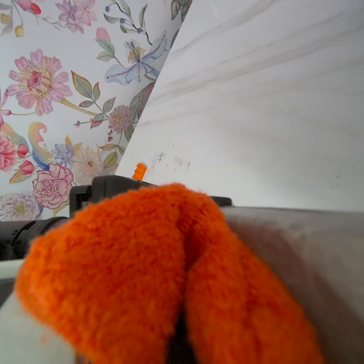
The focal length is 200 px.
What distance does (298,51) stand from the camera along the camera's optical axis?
1.194 feet

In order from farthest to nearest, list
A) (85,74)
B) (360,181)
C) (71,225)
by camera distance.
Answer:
(85,74), (360,181), (71,225)

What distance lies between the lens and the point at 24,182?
56.1 cm

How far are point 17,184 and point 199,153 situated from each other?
554mm

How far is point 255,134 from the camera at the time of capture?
380 mm

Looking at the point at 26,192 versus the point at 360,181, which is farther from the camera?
the point at 26,192

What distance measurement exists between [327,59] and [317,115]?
0.263 feet

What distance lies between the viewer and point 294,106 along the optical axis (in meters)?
0.35

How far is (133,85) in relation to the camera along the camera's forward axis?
653 mm

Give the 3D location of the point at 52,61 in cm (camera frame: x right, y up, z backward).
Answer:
(-34.4, 30.0, -48.1)

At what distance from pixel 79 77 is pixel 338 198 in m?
0.62

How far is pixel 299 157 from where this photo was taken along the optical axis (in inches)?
13.05

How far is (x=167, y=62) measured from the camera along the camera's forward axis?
0.59m

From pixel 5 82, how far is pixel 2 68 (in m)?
0.03

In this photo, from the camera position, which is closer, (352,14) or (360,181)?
(360,181)

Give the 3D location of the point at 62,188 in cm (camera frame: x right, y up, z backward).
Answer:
(-41.7, -2.1, -64.8)

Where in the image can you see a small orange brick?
(140, 171)

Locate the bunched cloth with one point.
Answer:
[146, 268]

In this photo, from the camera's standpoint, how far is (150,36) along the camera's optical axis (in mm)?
619
